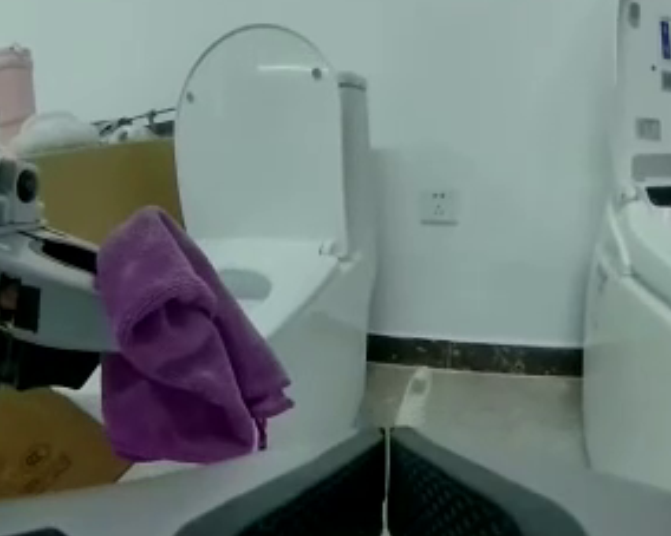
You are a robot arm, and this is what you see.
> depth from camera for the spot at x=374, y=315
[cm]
Approximately 94 cm
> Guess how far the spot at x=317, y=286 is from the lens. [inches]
Approximately 20 in
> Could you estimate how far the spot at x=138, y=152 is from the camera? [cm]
Approximately 68 cm
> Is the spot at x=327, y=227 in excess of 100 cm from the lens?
No
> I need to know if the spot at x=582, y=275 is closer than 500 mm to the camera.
No
